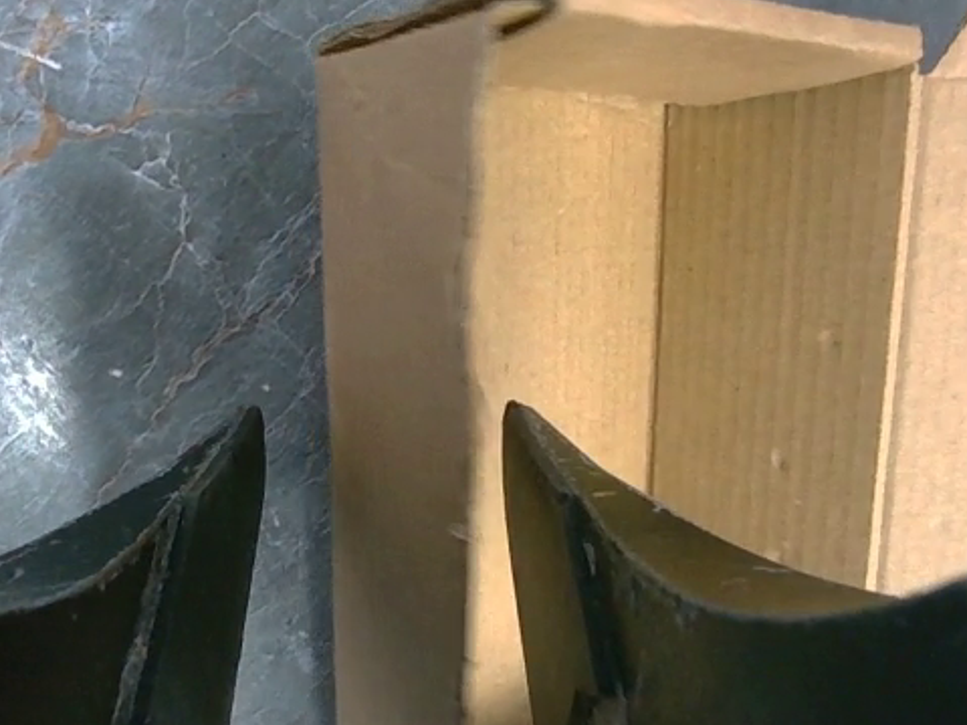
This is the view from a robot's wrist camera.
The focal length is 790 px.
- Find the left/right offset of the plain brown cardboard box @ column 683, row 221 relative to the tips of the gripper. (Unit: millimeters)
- My estimate is 67 mm right.
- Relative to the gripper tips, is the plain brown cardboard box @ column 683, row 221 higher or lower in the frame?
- In the frame, the plain brown cardboard box @ column 683, row 221 appears higher than the gripper tips.
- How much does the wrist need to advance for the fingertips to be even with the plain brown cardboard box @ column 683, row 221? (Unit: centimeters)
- The plain brown cardboard box @ column 683, row 221 is 4.9 cm ahead.
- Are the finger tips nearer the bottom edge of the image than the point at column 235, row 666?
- No.
